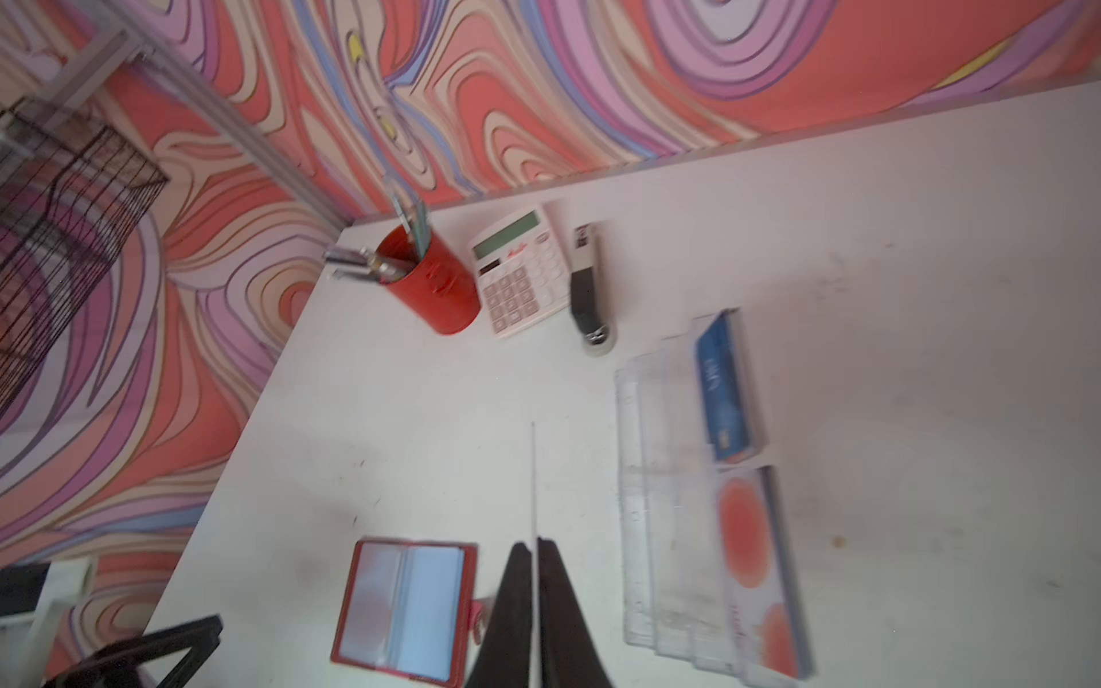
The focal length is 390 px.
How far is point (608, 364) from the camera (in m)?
0.40
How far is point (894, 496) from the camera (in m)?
0.26
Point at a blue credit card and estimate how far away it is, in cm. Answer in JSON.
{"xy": [717, 354], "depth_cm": 26.0}
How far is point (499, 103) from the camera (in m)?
0.52
